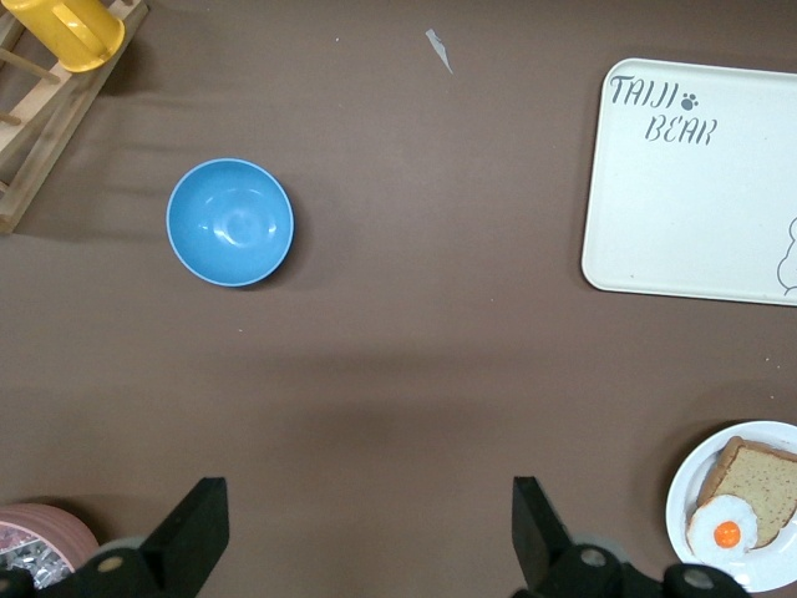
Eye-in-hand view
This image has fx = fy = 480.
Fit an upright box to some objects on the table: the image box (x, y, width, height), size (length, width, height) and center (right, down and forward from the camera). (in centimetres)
1. blue bowl: [166, 158, 128, 129], [13.7, 13.4, 2.8], [-18.9, -8.5, 54.9] cm

